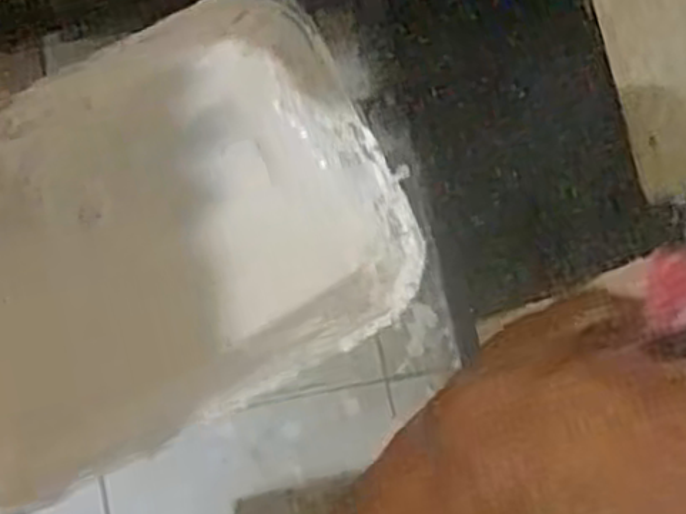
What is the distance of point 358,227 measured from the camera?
35.5cm

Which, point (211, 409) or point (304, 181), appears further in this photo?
point (304, 181)

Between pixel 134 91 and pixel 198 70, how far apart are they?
0.92 inches

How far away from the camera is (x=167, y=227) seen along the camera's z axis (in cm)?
35.4

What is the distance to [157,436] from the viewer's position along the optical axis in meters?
0.323

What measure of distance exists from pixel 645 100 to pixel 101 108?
309 mm

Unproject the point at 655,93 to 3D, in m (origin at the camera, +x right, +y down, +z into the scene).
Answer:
(0.160, -0.085, 0.523)

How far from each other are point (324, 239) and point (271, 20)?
0.277ft

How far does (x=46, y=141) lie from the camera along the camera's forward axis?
1.120 ft

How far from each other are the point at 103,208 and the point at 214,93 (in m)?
0.056

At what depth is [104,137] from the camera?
1.129ft

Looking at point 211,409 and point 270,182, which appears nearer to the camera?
point 211,409

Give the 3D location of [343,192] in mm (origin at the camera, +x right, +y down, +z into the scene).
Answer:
(0, -23, 356)

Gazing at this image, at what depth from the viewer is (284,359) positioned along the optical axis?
1.059ft

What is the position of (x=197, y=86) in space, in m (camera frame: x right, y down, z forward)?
(-0.051, -0.059, 0.344)

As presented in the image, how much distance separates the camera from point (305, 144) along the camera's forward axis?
1.160ft

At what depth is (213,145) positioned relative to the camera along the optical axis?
35.0cm

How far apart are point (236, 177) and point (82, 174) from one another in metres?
0.054

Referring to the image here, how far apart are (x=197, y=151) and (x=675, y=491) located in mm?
187

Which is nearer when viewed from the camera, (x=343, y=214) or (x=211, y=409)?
(x=211, y=409)

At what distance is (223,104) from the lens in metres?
0.348
